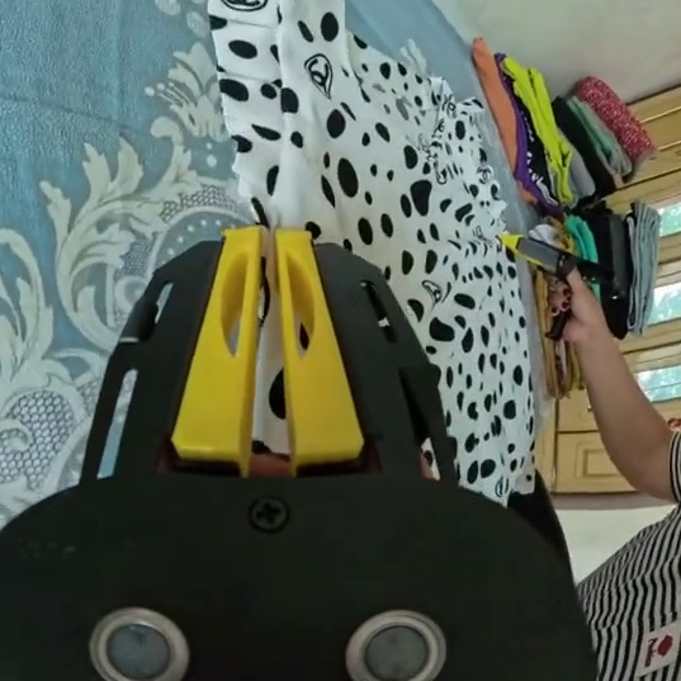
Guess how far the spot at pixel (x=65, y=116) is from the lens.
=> Its depth is about 10.6 cm.
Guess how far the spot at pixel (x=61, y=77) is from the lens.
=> Its depth is about 10.0 cm.
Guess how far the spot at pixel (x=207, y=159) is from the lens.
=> Its depth is about 17.0 cm.
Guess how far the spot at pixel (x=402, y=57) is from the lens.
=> Its depth is about 38.2 cm.
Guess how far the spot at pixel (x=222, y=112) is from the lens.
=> Its depth is about 17.5 cm.
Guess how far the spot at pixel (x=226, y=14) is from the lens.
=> Its depth is about 15.9 cm.
